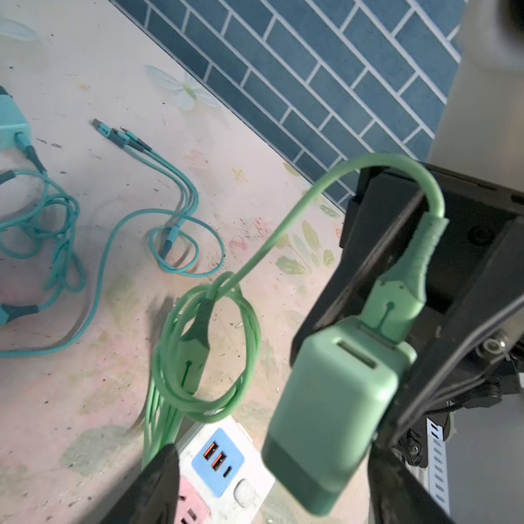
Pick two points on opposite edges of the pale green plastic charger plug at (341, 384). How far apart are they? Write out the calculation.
Physical size ≈ 9.0 cm
Endpoints: (287, 488), (436, 204)
Apparent size = √((436 - 287)² + (488 - 204)²) = 321 px
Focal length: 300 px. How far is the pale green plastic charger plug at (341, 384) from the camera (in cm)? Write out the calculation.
Depth = focal length × physical size / apparent size = 300 × 9.0 / 321 = 8.4 cm
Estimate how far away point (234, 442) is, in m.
0.254
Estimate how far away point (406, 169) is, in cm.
9.5
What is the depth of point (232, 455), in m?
0.249
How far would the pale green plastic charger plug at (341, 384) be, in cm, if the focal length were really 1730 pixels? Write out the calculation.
Depth = focal length × physical size / apparent size = 1730 × 9.0 / 321 = 48.5 cm
